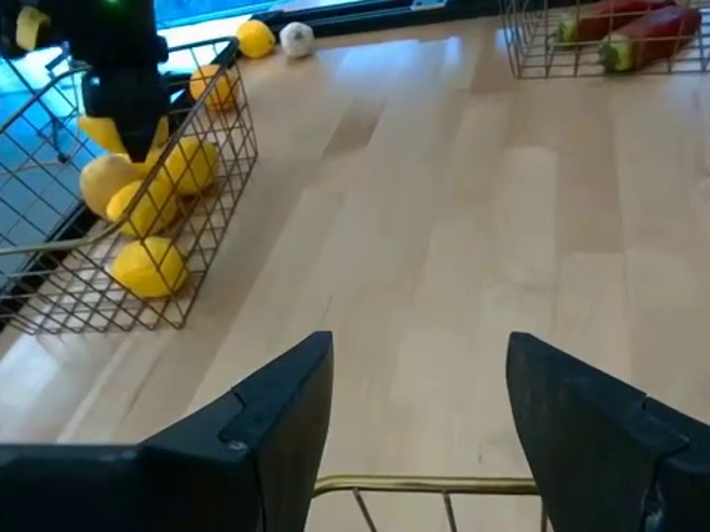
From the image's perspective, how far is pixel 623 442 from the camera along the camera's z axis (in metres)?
0.064

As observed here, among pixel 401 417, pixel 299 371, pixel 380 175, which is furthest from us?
pixel 380 175

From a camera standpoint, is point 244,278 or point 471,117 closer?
point 244,278

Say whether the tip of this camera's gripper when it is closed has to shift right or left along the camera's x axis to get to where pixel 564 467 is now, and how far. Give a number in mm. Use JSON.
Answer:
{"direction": "right", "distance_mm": 23}

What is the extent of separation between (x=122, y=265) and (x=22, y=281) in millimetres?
156

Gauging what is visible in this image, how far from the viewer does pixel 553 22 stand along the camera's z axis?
0.580m

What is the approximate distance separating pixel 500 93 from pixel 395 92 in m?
0.123

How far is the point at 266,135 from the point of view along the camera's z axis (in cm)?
57.2

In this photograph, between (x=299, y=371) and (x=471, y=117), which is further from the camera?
(x=471, y=117)

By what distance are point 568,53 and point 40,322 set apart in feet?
1.989

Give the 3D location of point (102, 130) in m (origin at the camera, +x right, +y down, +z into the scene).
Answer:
(-0.212, -0.114, 0.404)

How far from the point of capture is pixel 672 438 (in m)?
0.060

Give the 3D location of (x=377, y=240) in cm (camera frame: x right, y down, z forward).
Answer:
(1.9, -2.2, 40.3)

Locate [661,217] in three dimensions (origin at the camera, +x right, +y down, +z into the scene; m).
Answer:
(0.225, -0.035, 0.345)

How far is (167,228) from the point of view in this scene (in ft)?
1.604

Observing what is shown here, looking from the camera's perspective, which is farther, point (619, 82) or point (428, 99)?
point (428, 99)

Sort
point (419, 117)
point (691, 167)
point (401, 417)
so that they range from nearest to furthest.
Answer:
point (401, 417) < point (691, 167) < point (419, 117)

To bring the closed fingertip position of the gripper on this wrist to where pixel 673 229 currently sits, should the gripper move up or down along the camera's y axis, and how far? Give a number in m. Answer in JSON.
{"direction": "up", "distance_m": 0.046}

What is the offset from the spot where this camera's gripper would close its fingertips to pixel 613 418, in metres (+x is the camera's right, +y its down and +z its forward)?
(0.024, 0.001, -0.043)

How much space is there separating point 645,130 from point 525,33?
244 millimetres

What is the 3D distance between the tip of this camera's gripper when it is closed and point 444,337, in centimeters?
22.1

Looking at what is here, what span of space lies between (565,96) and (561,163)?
107 millimetres

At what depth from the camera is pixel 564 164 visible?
408 mm

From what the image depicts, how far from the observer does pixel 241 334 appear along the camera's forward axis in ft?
1.213

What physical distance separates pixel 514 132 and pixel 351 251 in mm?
202

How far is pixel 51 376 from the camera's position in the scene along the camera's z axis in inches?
15.36

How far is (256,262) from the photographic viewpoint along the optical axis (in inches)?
16.64
